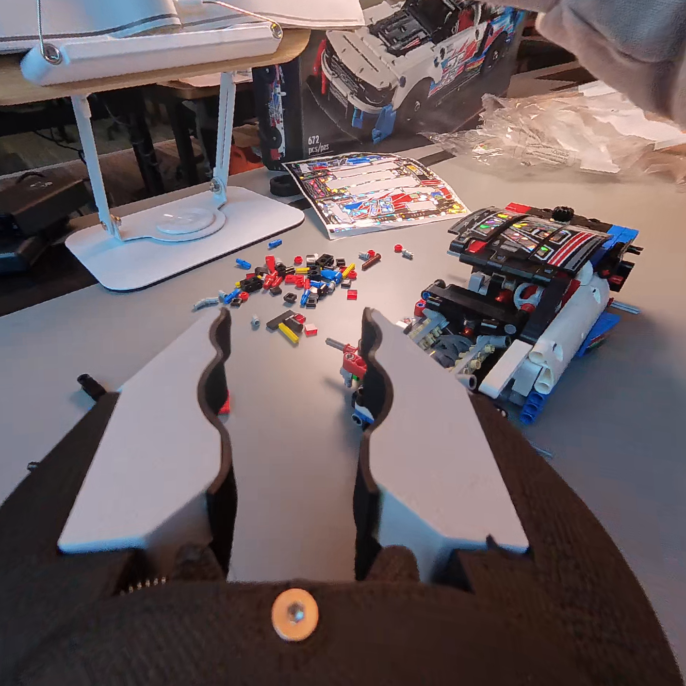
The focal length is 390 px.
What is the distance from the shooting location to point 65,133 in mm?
3005

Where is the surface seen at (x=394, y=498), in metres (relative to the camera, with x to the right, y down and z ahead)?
(0.008, 0.027, 0.070)

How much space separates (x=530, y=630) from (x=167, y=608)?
0.048 meters

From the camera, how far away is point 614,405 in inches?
9.44

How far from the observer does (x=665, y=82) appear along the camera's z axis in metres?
0.251

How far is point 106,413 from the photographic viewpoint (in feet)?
0.264

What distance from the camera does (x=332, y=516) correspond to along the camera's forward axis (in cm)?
18.0

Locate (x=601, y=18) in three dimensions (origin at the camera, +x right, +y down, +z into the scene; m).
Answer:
(0.138, -0.178, 0.236)

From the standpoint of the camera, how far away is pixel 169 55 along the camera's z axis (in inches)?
11.01

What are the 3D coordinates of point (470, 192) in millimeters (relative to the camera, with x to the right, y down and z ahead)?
(146, -181, 494)

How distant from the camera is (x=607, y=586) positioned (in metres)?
0.062

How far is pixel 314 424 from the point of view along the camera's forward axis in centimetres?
22.1

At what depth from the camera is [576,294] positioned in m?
0.237

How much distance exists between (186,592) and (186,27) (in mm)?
385

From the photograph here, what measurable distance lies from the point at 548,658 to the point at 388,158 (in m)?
0.549
